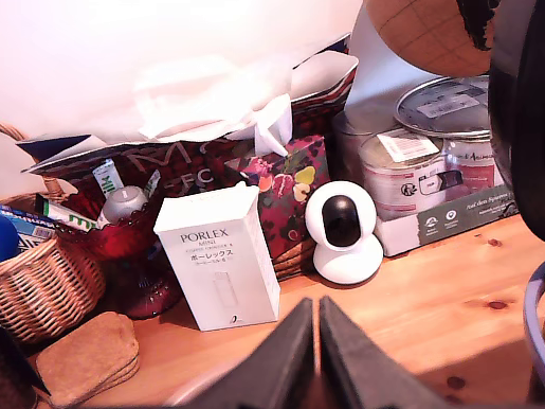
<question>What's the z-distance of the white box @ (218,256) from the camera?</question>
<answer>The camera is 0.417 metres from the white box @ (218,256).</answer>
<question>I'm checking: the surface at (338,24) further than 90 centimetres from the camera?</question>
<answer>No</answer>
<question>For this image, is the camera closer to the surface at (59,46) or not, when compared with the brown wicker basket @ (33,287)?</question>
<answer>No</answer>
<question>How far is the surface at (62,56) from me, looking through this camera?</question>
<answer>It's 0.629 metres away.</answer>
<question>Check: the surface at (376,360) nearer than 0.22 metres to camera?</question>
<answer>Yes</answer>
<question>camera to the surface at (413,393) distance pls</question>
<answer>Approximately 0.081 metres.</answer>
